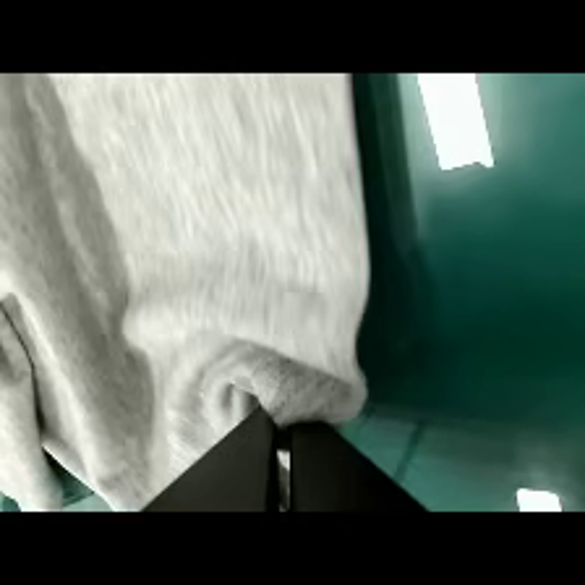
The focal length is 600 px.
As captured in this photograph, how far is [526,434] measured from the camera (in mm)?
129

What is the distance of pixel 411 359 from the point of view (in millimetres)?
136

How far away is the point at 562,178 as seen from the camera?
3.95 inches

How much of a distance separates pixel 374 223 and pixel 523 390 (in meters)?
0.05

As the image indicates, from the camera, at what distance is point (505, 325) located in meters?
0.12

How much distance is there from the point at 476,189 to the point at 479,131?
10 mm

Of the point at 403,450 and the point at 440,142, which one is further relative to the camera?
the point at 403,450

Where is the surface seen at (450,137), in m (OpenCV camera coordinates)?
(0.035, -0.033, 0.107)

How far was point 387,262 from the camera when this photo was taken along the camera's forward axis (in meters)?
0.13

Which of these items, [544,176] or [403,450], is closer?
[544,176]

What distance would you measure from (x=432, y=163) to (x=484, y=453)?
6.8 cm

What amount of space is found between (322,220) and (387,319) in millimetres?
27

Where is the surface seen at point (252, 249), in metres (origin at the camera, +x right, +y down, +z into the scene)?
(0.000, -0.018, 0.138)

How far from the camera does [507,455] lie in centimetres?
13.4

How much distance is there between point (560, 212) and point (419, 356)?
43mm

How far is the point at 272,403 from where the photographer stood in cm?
13.9

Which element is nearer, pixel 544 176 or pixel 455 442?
pixel 544 176

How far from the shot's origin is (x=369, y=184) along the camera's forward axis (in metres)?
0.12

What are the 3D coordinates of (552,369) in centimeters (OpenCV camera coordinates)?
(5.9, 0.9, 11.8)

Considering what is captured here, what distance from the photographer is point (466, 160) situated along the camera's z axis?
10.7 centimetres

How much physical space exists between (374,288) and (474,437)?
41mm
